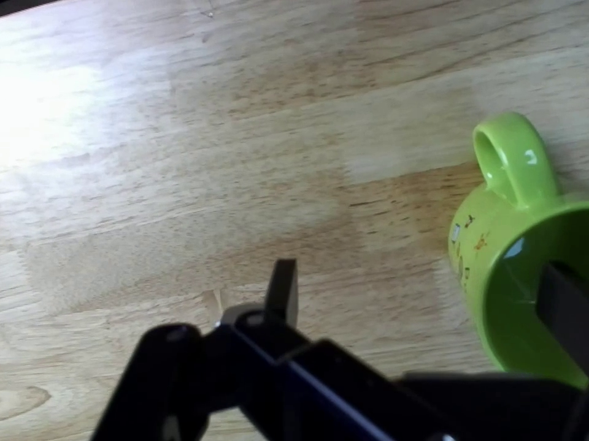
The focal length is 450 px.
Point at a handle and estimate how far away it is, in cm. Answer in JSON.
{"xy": [515, 166], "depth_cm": 17.5}
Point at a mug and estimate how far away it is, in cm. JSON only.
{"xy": [526, 224], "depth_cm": 16.7}
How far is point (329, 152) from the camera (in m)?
0.264
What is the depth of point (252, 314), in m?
0.116
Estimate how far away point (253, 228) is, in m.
0.282
